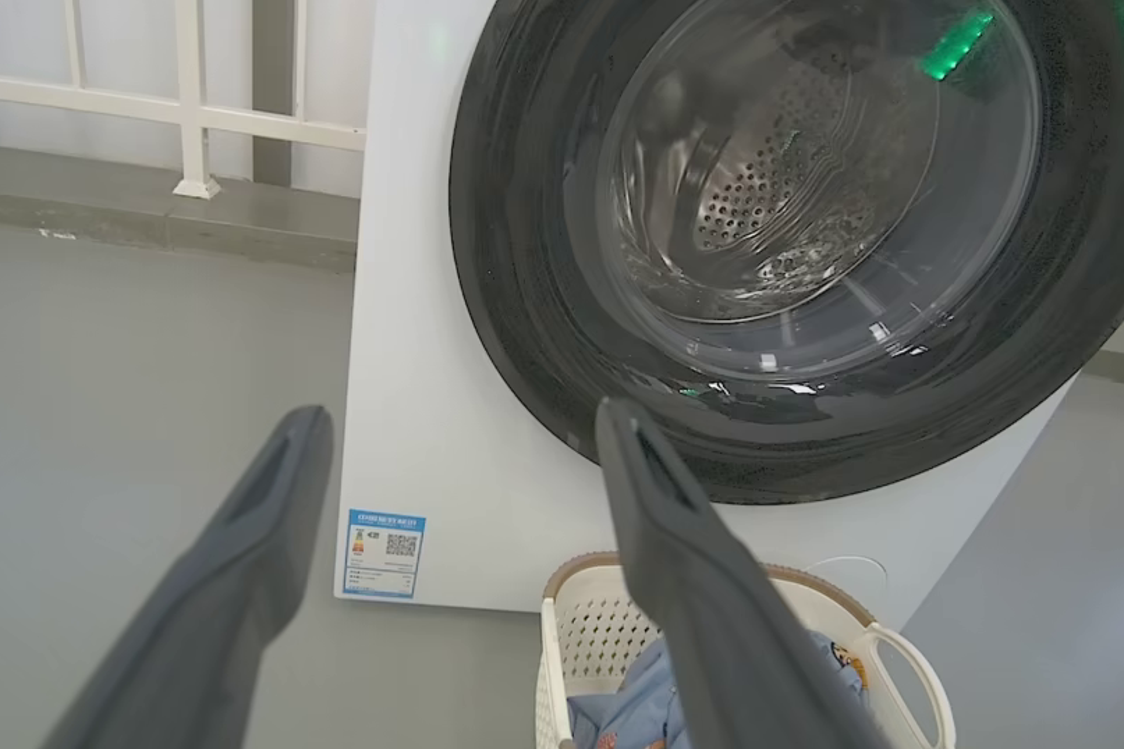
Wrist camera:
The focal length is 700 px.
[request] Would the blue-edged label seen at (383, 545) go between two walls 4cm apart?
[reply] No.
[request] The basket and the white railing seen at (185, 110): which of them is farther from the lens? Answer in a sentence.
[reply] My answer is the white railing.
